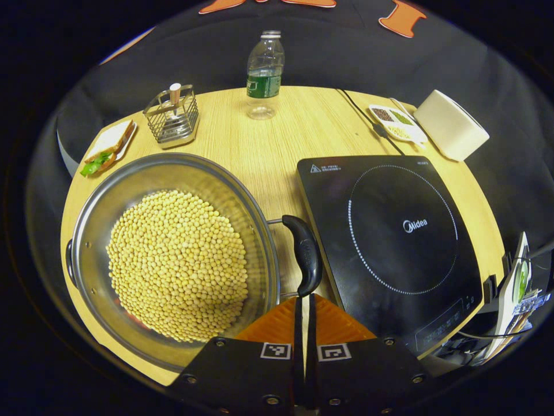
How far off is the spot at pixel (160,290) from whoever took this picture?
=> 15.9 cm
Can you tell how far the spot at pixel (248,289) is from the camera?
=> 16.7 cm
Is it the case that the spot at pixel (450,272) lies farther from the camera than the spot at pixel (351,337)?
=> Yes
